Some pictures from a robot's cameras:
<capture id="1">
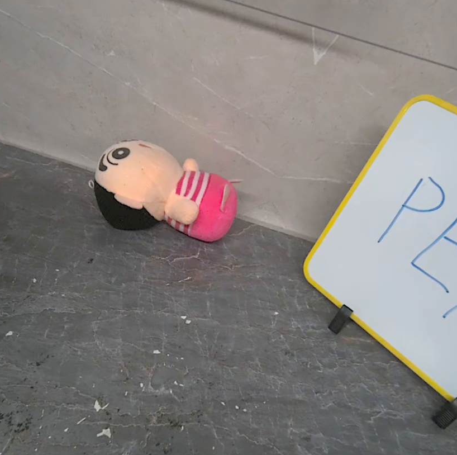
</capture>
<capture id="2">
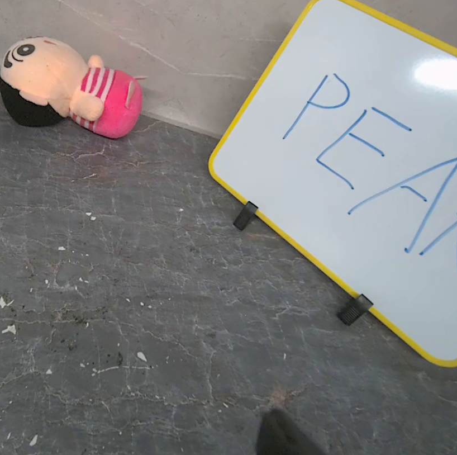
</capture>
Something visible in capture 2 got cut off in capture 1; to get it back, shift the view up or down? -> down
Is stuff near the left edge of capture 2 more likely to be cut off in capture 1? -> no
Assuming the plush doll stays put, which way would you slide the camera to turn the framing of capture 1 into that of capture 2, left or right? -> right
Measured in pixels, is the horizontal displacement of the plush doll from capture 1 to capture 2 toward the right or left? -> left
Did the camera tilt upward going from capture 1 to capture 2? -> no
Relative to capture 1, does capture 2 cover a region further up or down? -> down
